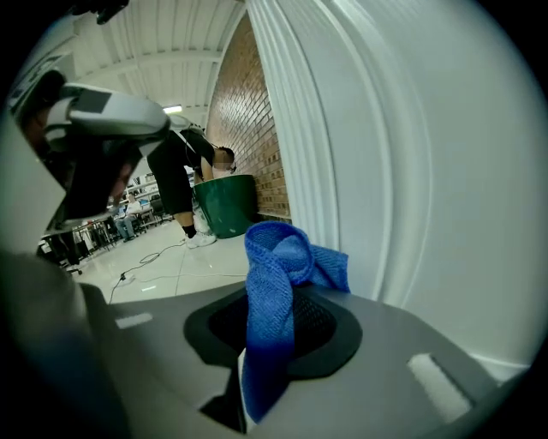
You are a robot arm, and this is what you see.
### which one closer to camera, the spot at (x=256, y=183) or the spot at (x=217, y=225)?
spot at (x=217, y=225)

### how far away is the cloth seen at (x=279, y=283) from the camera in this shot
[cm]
7.9

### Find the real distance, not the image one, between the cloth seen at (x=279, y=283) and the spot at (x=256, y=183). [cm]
129.1

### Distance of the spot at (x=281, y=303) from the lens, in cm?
7.5

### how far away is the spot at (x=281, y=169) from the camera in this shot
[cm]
87.9

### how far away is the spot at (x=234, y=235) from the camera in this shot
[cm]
116.0

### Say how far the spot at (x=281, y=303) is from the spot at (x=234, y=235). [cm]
115.9

